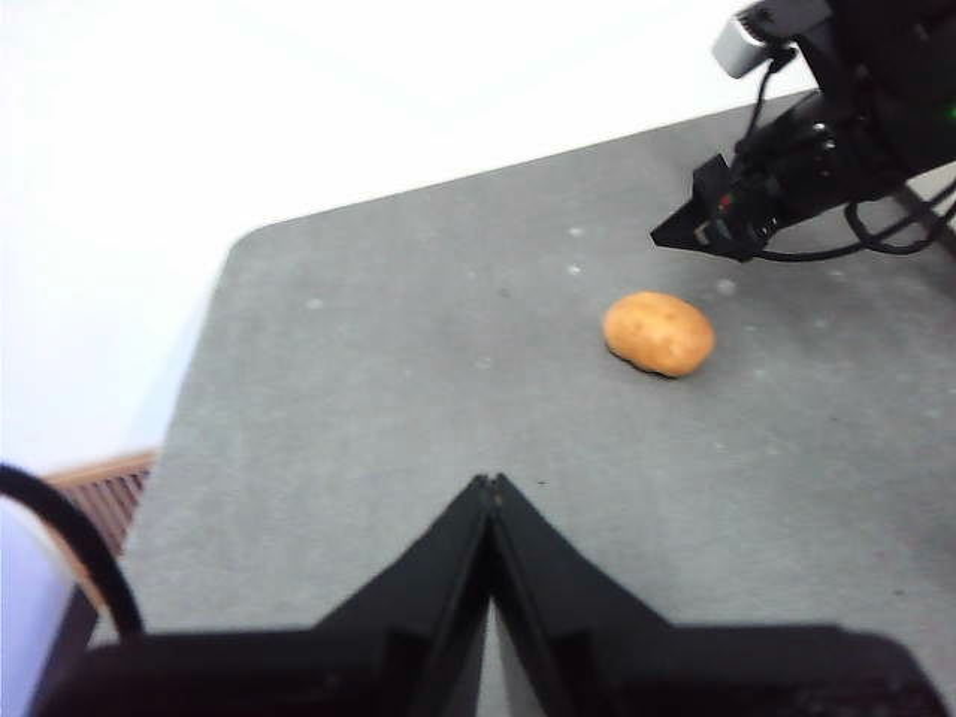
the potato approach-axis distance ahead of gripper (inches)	15.7
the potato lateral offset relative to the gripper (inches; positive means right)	+5.0
